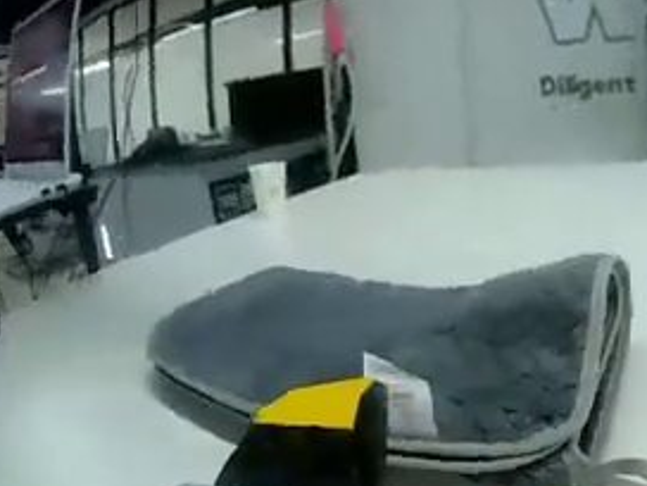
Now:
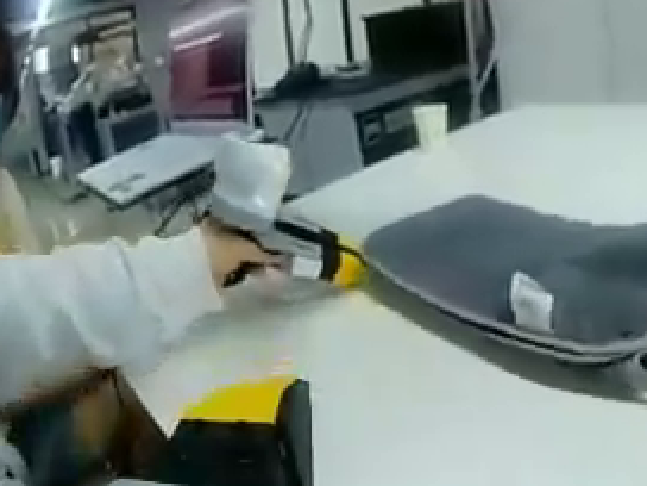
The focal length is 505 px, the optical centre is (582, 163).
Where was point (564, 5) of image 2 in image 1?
[425, 72]
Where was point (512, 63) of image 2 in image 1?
[370, 131]
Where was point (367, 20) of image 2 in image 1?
[229, 86]
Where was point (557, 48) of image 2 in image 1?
[417, 117]
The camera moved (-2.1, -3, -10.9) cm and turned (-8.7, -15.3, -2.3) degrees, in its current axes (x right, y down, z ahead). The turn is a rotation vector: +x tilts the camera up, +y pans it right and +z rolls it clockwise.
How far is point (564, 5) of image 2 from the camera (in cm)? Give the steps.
Same point in image 1: (425, 72)
Lens distortion: too large to triangulate
Depth ≈ 285.2 cm
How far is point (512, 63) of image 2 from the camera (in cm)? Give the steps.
Same point in image 1: (370, 131)
Lens distortion: too large to triangulate
Depth ≈ 305.5 cm
